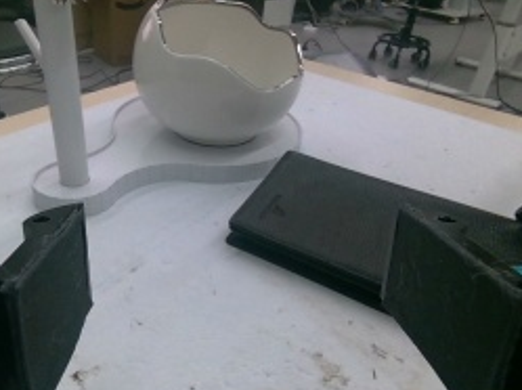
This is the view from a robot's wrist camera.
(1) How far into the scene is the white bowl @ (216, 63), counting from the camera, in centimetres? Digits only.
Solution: 30.4
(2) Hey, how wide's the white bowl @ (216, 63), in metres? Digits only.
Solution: 0.122
